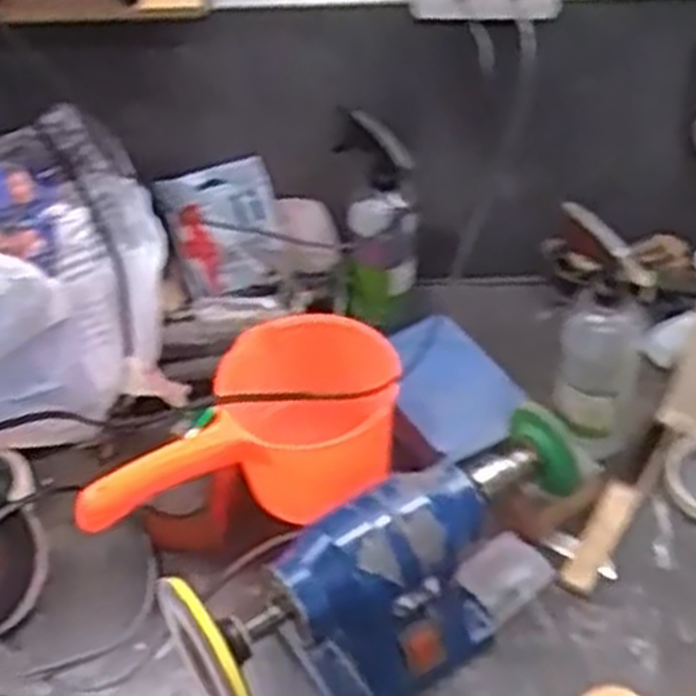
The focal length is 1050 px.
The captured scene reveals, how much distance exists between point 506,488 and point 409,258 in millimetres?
300

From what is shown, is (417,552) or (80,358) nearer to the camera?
(417,552)

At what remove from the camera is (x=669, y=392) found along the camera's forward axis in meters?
1.013

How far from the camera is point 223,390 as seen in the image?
0.905 metres

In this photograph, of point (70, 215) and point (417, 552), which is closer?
point (417, 552)

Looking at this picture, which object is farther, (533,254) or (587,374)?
(533,254)

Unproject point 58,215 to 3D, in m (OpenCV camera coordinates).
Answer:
(-0.267, -0.122, 0.956)

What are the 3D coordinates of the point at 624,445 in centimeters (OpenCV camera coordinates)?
(25.9, 9.0, 99.8)

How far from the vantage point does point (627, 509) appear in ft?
3.069

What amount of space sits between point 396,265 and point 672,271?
288mm

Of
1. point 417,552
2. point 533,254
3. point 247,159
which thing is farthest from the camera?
point 533,254

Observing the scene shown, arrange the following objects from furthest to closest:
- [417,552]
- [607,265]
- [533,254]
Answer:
[533,254]
[607,265]
[417,552]

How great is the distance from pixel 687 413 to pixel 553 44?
362 mm

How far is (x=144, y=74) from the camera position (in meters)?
1.024

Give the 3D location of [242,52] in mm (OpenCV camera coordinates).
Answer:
(-103, -287, 998)

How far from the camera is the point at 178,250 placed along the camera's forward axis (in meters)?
1.096

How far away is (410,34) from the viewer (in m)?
0.963

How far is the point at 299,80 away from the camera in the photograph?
1.025 meters

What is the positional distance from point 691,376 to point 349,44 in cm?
45.2

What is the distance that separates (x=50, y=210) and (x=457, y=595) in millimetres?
493

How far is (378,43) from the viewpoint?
38.45 inches

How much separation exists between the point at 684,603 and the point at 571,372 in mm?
208

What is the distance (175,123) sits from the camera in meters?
1.084
